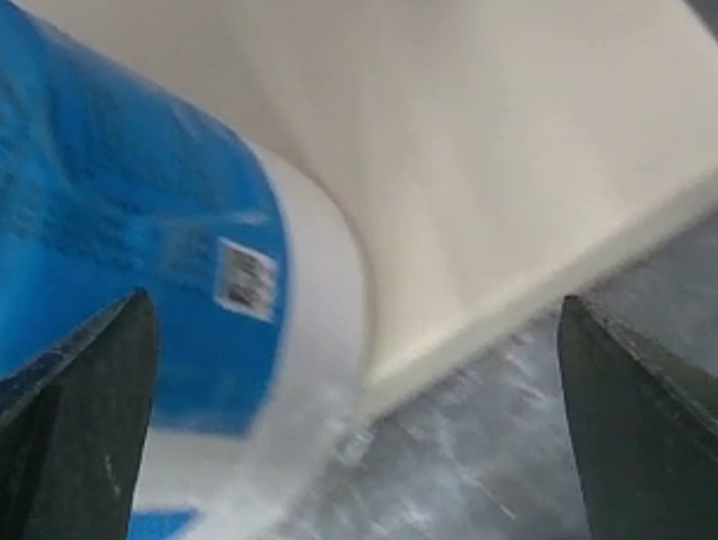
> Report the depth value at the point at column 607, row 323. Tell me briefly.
The camera sees the point at column 607, row 323 at a depth of 13.0 cm.
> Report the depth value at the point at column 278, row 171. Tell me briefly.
The camera sees the point at column 278, row 171 at a depth of 21.8 cm.
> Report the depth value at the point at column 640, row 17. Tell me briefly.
The camera sees the point at column 640, row 17 at a depth of 21.1 cm.
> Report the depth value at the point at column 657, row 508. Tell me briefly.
The camera sees the point at column 657, row 508 at a depth of 10.3 cm.
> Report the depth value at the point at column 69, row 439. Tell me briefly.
The camera sees the point at column 69, row 439 at a depth of 10.8 cm.
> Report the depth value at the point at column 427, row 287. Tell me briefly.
The camera sees the point at column 427, row 287 at a depth of 22.4 cm.
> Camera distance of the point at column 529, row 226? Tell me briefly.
In camera coordinates, the point at column 529, row 226 has a depth of 21.4 cm.
